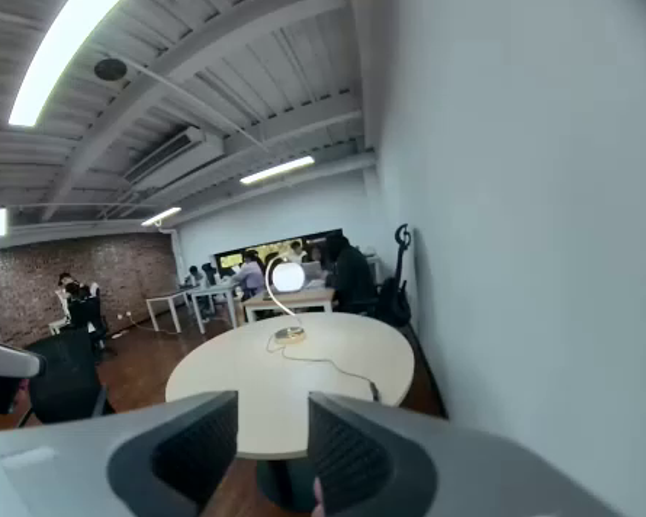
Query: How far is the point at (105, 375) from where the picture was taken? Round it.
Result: It's about 175 centimetres away.
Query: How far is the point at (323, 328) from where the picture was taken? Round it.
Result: It's about 105 centimetres away.
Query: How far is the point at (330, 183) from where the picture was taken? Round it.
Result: It's about 445 centimetres away.
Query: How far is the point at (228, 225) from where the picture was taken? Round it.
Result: It's about 492 centimetres away.
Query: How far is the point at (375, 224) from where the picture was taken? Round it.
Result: It's about 407 centimetres away.
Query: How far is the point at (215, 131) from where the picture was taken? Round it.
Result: It's about 261 centimetres away.
